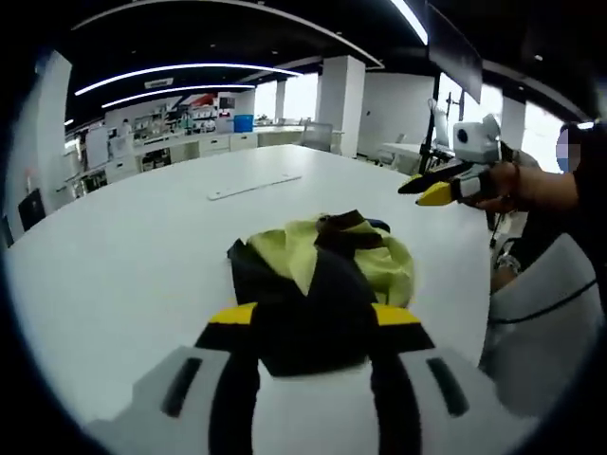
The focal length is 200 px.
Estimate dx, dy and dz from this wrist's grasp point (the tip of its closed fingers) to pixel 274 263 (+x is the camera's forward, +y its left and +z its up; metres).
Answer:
(0.082, 0.036, 0.008)

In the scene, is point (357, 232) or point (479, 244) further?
point (479, 244)

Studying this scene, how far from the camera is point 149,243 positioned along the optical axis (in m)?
0.28

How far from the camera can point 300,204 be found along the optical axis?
0.45 metres

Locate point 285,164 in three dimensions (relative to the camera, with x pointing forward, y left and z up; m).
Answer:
(0.773, 0.106, 0.234)

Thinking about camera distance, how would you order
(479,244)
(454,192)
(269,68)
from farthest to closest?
1. (269,68)
2. (479,244)
3. (454,192)

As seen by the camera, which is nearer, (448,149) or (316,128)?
(448,149)

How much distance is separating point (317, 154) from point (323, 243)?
34.00 inches

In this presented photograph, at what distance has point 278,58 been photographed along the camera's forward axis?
3.93 metres

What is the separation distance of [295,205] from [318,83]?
231.31 inches

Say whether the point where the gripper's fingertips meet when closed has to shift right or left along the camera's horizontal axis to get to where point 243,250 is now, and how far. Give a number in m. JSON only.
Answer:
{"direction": "left", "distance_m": 0.074}

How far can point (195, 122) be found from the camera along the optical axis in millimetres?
4547

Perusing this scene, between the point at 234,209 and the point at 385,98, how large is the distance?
211.28 inches

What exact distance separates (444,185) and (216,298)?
29.9cm

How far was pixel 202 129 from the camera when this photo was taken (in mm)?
4660

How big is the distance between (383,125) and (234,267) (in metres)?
5.38

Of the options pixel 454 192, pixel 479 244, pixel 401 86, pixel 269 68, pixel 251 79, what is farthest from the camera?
pixel 251 79

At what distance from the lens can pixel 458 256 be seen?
0.30 metres

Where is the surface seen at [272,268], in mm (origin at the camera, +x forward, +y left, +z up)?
(199, 40, -47)

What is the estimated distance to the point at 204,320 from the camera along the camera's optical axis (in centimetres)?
17.7

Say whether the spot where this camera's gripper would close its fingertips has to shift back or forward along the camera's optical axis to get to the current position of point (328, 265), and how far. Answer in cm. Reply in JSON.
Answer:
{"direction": "forward", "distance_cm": 6.4}

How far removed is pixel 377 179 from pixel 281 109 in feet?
21.31

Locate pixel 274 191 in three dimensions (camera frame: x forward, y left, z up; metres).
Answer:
(0.509, 0.095, 0.081)

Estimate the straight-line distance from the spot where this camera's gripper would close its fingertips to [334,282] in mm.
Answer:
57

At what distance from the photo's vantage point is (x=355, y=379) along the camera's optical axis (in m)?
0.14

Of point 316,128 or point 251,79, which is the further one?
point 251,79

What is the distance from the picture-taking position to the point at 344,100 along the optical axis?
3777 mm
